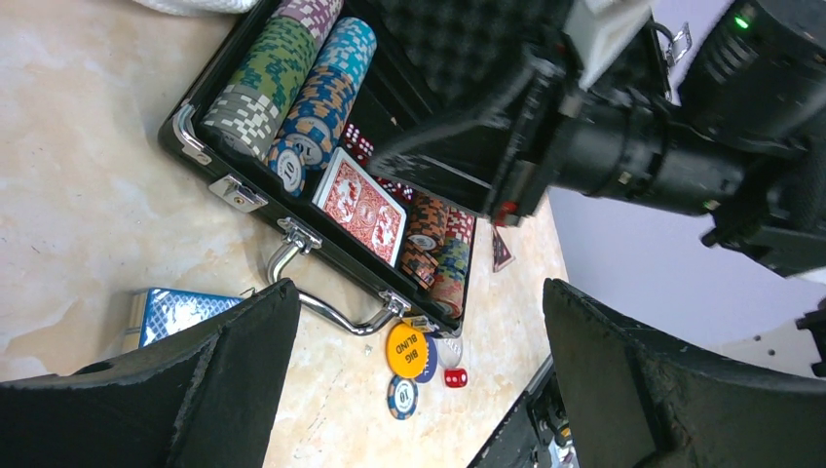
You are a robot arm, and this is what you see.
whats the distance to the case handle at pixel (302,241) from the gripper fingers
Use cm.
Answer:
The case handle at pixel (302,241) sits 14.7cm from the gripper's fingertips.
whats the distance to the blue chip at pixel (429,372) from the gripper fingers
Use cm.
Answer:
The blue chip at pixel (429,372) sits 28.0cm from the gripper's fingertips.
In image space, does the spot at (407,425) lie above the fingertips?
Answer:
No.
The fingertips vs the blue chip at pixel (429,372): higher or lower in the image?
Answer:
In the image, the fingertips appear higher than the blue chip at pixel (429,372).
